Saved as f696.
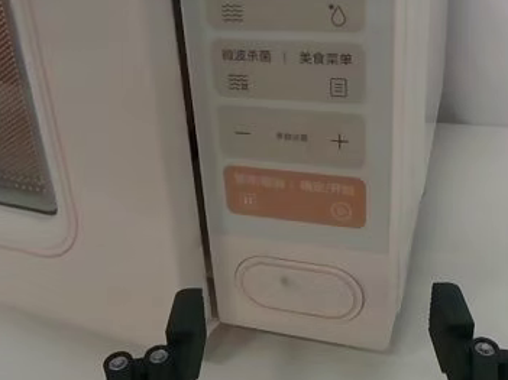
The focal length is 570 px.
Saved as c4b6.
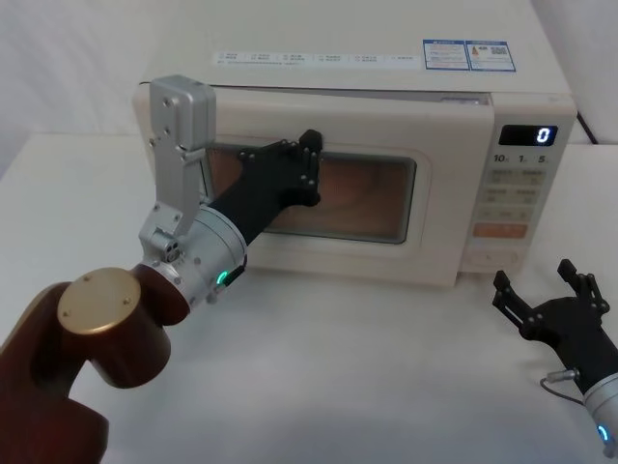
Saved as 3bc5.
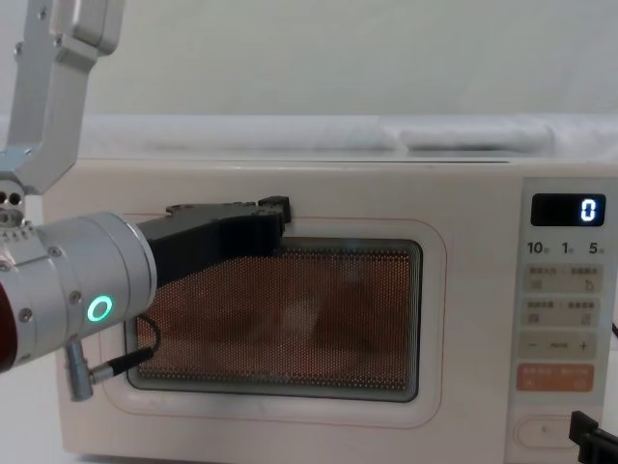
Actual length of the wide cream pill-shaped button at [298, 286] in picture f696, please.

0.057m

